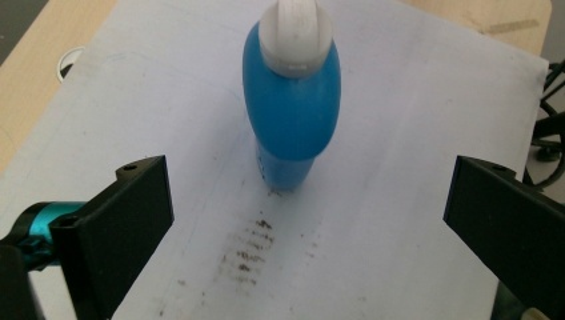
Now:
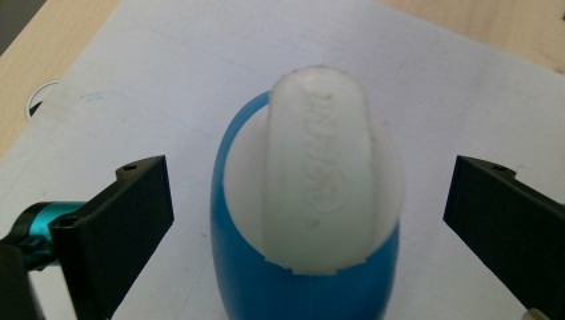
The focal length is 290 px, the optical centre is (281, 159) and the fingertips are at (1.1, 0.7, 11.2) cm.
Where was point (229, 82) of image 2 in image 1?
[227, 42]
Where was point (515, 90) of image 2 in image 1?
[445, 45]
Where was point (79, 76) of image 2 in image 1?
[103, 41]
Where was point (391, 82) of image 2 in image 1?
[353, 40]
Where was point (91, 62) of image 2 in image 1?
[112, 29]
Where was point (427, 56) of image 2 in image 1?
[380, 20]
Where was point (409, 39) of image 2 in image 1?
[367, 7]
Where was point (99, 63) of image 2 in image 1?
[118, 30]
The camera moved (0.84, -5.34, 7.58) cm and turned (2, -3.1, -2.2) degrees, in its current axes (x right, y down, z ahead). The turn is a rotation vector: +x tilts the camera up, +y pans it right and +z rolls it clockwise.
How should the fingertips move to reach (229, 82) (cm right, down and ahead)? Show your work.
Match in image 1: (227, 42)
Lens distortion: small
With the camera's turn undone = (227, 42) rotated by (-2, 3.1, 2.2) degrees = (248, 53)
Disparity in y = 53 - 82 = -29 px
Pixels from centre = 53 - 159 = -106 px
Depth = (focal length · move down - pixels from centre · move ahead) / disparity = (290 · (-5.34) - (-106) · 7.58) / (-29) = (-1548.6 - (-803.48)) / (-29) = -745.12 / (-29) = 25.7 cm
Right of the camera = (x - centre x) · depth / focal length = (229 - 281) · 25.7 / 290 = -4.6 cm
Down from the camera = (y - centre y) · depth / focal length = (82 - 159) · 25.7 / 290 = -6.8 cm
From the fingertips = (right, down, depth) - fingertips = (-4.6, -6.8, 25.7) - (1.1, 0.7, 11.2) = (-5.7, -7.5, 14.5) cm
Would closing now pinch that exact spot? no
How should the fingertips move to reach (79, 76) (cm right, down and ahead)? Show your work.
Match in image 1: (103, 41)
Lens distortion: small
With the camera's turn undone = (103, 41) rotated by (-2, 3.1, 2.2) degrees = (130, 50)
Disparity in x = 130 - 79 = 51 px
Pixels from centre = 130 - 281 = -151 px
Depth = (focal length · move right - pixels from centre · move ahead) / disparity = (290 · 0.84 - (-151) · 7.58) / 51 = (243.6 - (-1144.58)) / 51 = 1388.18 / 51 = 27.2 cm
Right of the camera ≈ -19.2 cm
Down from the camera ≈ -7.8 cm
From the fingertips = (right, down, depth) - fingertips = (-19.2, -7.8, 27.2) - (1.1, 0.7, 11.2) = (-20.3, -8.5, 16.0) cm
Would closing now pinch that exact spot? no
